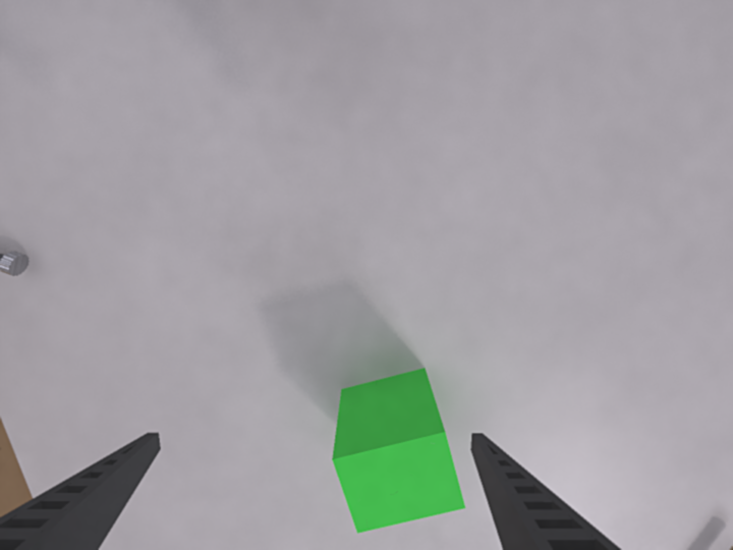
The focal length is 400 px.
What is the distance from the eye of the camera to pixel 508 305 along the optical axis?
0.836 feet

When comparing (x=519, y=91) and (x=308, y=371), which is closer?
(x=519, y=91)

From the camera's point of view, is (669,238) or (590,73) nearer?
(590,73)

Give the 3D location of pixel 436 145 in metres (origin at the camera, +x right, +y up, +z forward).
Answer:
(0.041, 0.076, 0.233)

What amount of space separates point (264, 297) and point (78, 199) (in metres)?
0.126

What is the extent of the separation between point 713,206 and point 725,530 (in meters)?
0.241

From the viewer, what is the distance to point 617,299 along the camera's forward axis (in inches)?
9.99

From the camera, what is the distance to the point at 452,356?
263mm

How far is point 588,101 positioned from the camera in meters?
0.228

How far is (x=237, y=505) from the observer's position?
289mm

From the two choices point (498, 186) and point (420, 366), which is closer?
point (498, 186)

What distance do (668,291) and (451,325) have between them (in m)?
0.139

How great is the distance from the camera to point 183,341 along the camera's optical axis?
0.261m

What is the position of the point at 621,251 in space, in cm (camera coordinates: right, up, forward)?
(15.9, 1.5, 24.7)

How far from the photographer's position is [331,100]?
22.8 cm

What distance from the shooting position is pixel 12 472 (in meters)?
0.520

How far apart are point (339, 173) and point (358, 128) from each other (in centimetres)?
2.8
